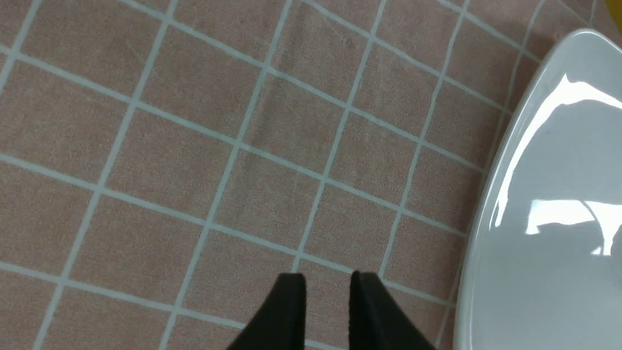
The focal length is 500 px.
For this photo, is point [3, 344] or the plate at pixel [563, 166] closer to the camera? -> Comparing point [3, 344] and the plate at pixel [563, 166], the smaller distance from the camera belongs to point [3, 344].
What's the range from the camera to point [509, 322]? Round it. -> In this image, the depth of point [509, 322] is roughly 29 centimeters.
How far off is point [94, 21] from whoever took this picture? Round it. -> The range from the camera to point [94, 21] is 21 centimeters.
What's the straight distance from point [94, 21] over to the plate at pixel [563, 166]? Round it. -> Point [94, 21] and the plate at pixel [563, 166] sit about 27 centimeters from each other.
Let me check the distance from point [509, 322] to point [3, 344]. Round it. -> The distance from point [509, 322] to point [3, 344] is 25 centimeters.
